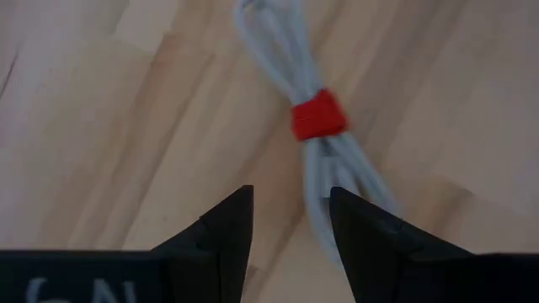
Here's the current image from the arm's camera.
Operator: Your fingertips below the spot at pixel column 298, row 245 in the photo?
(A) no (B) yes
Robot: A
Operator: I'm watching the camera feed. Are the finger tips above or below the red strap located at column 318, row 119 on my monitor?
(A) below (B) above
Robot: A
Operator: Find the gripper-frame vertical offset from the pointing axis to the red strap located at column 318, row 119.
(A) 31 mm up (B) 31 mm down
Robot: A
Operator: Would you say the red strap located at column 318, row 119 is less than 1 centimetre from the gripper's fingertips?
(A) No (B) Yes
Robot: A
